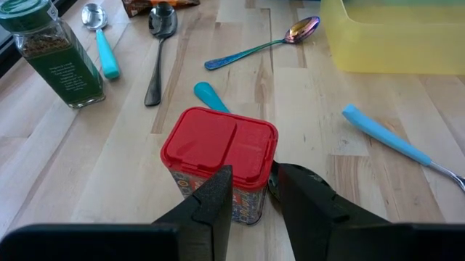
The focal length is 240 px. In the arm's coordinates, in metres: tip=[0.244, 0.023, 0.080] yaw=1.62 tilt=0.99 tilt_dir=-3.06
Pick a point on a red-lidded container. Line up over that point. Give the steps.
Red-lidded container: at (217, 156)
Spot straight below the gripper: (255, 194)
Error right in the picture: about -0.021 m
Error up in the picture: about 0.019 m
Picture right, in the arm's axes = (cos(yaw), sin(yaw)) = (cos(1.62), sin(1.62)) = (-0.049, 0.999)
Picture up, in the arm's axes = (-sin(yaw), cos(yaw)) = (-0.999, -0.049)
Move = error right * picture right + error up * picture up = -0.021 * (-0.049, 0.999) + 0.019 * (-0.999, -0.049) = (-0.018, -0.022) m
New position = tip + move = (0.244, 0.023) + (-0.018, -0.022) = (0.226, 0.001) m
Distance to move = sqrt((-0.018)^2 + (-0.022)^2) = 0.028 m
Lined up before the move (within 0.02 m)? 0.028 >= 0.02, so no
